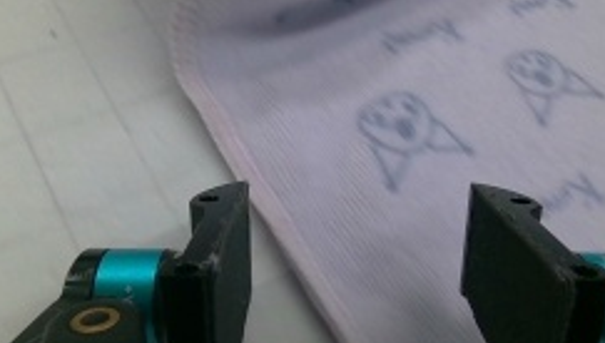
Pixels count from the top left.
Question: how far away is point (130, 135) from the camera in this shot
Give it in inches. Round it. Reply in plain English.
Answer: 5 inches or so.

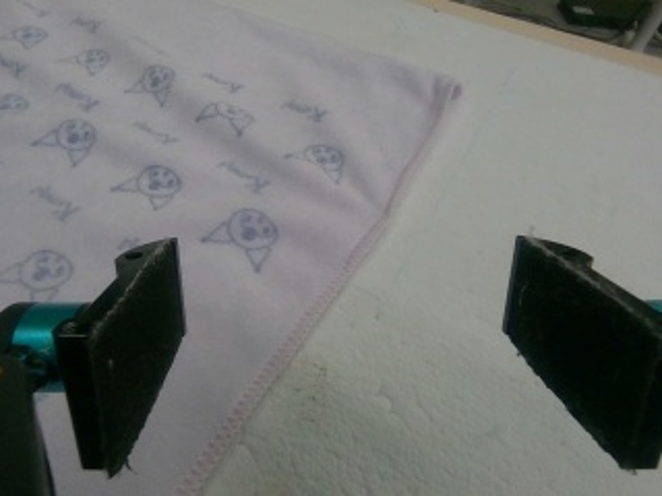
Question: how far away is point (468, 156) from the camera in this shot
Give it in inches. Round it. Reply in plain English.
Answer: 9 inches or so.

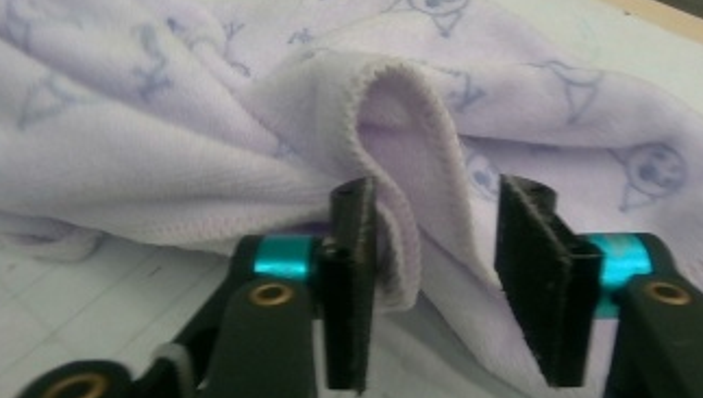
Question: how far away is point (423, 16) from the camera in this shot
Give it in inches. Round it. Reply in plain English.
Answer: 6 inches or so.

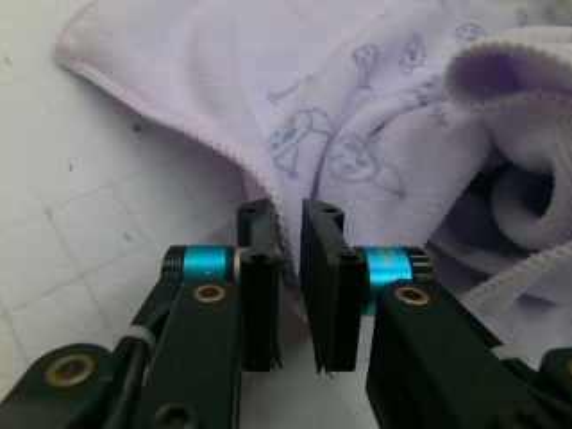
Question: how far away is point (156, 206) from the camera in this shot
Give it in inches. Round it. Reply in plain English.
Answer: 5 inches or so.

